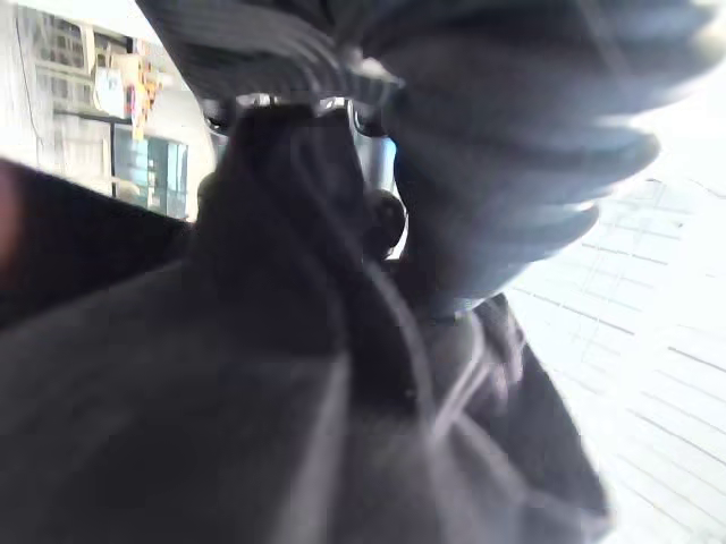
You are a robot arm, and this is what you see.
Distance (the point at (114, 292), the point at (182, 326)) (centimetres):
1.4
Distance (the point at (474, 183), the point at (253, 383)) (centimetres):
5.0
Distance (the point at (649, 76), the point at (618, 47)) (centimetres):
0.6
